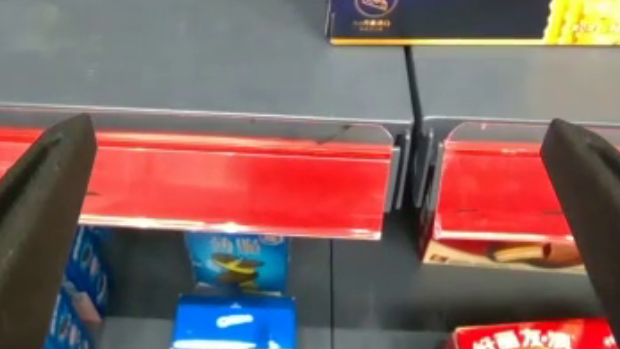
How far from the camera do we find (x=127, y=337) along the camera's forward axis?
561mm

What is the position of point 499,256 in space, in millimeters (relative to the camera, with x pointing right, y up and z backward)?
(194, -84, -614)

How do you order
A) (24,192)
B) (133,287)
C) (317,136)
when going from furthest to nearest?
(133,287) → (317,136) → (24,192)

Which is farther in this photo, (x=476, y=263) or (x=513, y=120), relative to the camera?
(x=476, y=263)

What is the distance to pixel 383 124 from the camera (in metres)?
0.22

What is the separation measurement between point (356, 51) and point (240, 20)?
2.11 inches

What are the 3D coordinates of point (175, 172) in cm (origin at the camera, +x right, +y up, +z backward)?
(-5.2, 0.1, -22.2)

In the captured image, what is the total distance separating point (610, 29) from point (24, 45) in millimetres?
245

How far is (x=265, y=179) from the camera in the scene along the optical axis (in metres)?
0.22

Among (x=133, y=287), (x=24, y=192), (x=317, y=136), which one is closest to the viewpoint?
(x=24, y=192)

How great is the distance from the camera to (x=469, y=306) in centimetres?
60.4

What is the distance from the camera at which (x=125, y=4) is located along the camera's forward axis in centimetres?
25.8

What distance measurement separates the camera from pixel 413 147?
228 mm

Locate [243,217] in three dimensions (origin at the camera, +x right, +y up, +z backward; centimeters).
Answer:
(-2.7, -1.7, -23.2)

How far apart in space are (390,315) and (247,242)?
17.0 centimetres

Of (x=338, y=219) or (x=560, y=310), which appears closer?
(x=338, y=219)

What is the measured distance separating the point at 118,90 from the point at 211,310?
0.892 feet

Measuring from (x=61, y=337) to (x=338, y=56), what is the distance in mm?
374

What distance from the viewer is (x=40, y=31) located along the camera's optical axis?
0.24 meters

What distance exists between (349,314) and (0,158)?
1.422 feet

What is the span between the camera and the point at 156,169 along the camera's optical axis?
22.1cm

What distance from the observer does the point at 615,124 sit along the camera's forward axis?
22.3 centimetres
